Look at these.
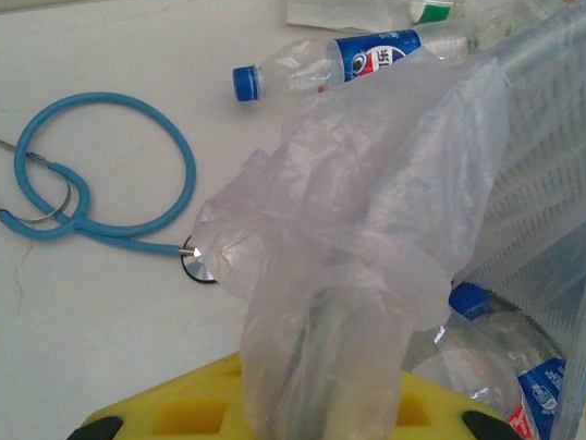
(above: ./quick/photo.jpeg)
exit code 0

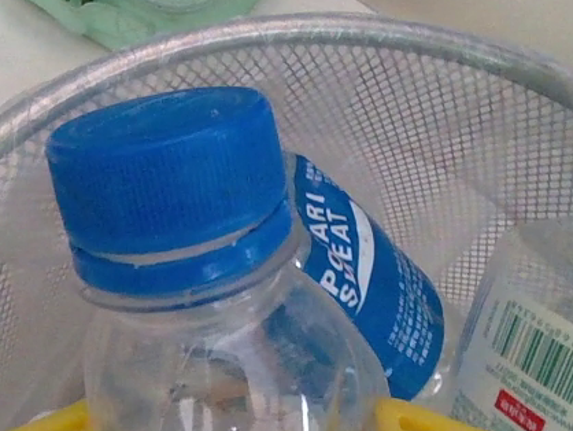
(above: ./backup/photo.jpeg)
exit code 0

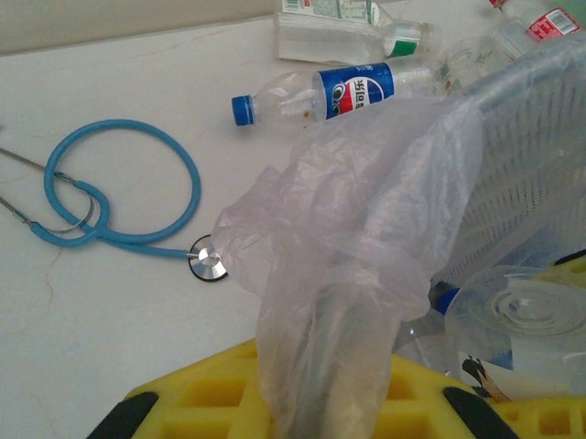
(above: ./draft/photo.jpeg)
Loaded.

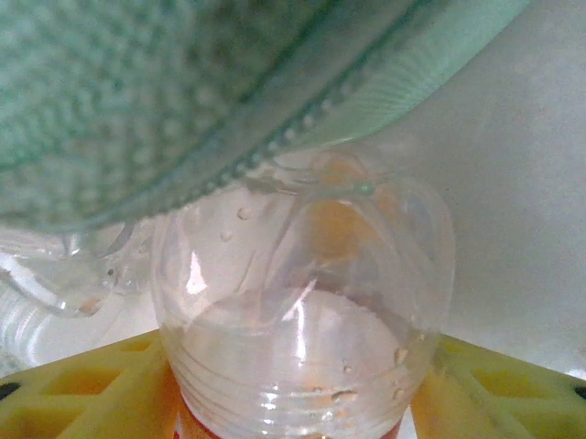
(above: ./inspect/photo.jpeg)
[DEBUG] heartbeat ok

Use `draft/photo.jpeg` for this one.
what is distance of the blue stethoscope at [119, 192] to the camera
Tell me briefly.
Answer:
Looks like 36.9 cm.
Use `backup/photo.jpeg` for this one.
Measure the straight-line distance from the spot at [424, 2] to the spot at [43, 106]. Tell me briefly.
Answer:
Somewhere around 58.0 cm.
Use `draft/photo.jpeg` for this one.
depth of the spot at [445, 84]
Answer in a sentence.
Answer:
That's 41.3 cm.
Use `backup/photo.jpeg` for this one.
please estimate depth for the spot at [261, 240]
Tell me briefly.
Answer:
Roughly 7.5 cm from the viewpoint.
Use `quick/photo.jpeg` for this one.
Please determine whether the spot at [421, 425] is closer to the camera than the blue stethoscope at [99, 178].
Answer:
Yes.
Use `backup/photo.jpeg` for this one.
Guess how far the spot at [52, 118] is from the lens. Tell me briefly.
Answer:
About 11.4 cm.
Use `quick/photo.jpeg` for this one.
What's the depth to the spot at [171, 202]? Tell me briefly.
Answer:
36.9 cm or so.
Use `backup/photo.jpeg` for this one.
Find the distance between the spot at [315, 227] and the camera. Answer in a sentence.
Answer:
The camera is 15.0 cm from the spot at [315, 227].
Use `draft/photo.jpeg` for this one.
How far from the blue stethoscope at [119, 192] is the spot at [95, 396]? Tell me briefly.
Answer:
~19.1 cm
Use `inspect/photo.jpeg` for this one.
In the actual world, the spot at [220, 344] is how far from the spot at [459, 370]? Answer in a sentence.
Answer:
I get 4.9 cm.
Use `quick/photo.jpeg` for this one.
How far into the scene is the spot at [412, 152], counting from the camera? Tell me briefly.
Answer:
About 8.4 cm.
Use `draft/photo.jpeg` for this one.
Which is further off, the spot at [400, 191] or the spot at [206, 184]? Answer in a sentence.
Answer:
The spot at [206, 184] is the more distant one.
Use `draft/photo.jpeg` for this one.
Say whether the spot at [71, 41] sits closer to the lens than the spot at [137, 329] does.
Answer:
No.
